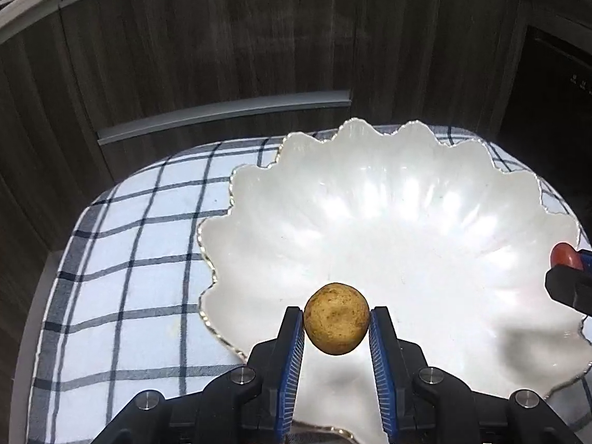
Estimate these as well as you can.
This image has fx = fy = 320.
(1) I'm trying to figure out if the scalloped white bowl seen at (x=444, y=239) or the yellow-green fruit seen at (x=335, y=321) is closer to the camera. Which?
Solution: It looks like the yellow-green fruit is nearer.
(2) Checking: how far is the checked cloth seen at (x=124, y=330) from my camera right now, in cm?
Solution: It's 21 centimetres away.
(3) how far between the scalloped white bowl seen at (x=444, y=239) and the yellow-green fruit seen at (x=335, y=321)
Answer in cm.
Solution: 20 centimetres or so.
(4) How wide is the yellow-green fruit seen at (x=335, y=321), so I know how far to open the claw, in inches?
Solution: Something like 1 inch.
